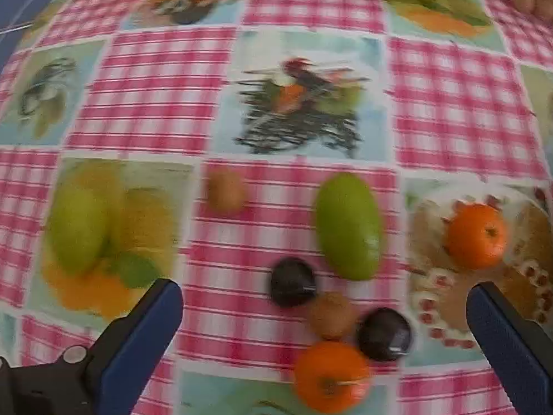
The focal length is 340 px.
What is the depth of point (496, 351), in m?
0.08
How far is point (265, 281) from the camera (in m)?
0.18
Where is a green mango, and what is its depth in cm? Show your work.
Location: (347, 225)
Edge pixels: (339, 172), (358, 280)
Size in the image = sqrt((358 - 339)**2 + (280 - 172)**2) = 110 px
Real size ~ 5.5 cm
Depth = focal length * real size / size in the image = 340 * 5.5 / 110 = 17.0 cm
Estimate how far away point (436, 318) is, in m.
0.17
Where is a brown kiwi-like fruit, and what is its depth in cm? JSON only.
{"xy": [331, 313], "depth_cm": 15.3}
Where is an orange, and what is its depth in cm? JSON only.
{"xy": [331, 374], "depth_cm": 13.1}
